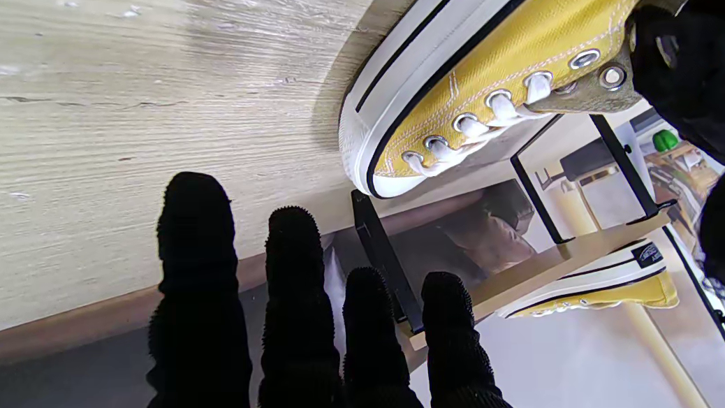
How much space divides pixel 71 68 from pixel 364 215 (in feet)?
0.911

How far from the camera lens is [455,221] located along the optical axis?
0.690 metres

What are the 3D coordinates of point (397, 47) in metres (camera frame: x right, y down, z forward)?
(0.015, -0.066, 0.164)

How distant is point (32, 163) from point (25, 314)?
0.234 metres

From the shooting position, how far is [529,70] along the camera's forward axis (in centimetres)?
15.5

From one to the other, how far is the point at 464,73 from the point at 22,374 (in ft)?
1.405

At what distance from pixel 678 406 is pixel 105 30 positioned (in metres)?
1.081

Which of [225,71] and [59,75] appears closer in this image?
[59,75]

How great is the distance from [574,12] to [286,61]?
10.9 cm

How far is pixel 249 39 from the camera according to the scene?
0.461ft

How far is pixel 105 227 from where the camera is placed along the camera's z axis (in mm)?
224

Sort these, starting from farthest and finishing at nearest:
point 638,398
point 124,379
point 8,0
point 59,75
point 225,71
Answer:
point 638,398 → point 124,379 → point 225,71 → point 59,75 → point 8,0

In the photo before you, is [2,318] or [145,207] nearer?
[145,207]

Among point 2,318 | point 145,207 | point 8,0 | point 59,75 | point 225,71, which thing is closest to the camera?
point 8,0

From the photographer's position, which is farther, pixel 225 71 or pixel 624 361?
pixel 624 361

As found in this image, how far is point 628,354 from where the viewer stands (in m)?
0.756

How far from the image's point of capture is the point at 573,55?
14.8cm

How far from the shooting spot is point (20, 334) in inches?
12.82

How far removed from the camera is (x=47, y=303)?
0.300 metres

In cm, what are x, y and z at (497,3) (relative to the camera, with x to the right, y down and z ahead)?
(4.6, -6.8, 13.1)

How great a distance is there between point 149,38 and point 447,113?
11.9cm

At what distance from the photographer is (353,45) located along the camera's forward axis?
17.1 centimetres

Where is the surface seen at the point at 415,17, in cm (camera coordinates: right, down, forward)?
(2.1, -7.5, 15.5)
